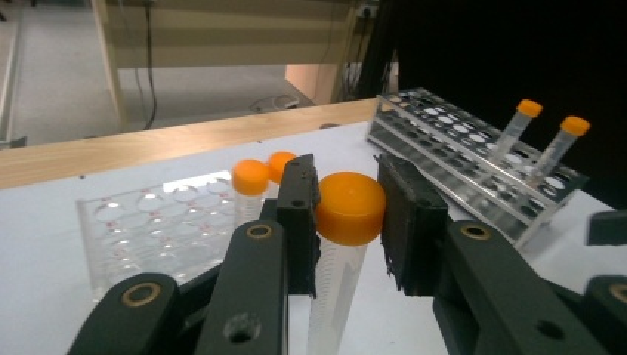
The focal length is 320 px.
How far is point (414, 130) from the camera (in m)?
0.44
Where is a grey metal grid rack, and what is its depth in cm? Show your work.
Position in the image: (506, 200)
Endpoints: (374, 115), (553, 212)
Span in pixels = √((553 − 374)² + (212 − 115)²) = 204 px
True span ≈ 23.9 cm
Depth = focal length × true span ÷ span in pixels = 320 × 23.9 ÷ 204 = 37.5 cm
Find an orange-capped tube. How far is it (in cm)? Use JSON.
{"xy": [351, 206], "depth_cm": 9.7}
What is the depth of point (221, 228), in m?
0.21
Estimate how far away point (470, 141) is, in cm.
37.7
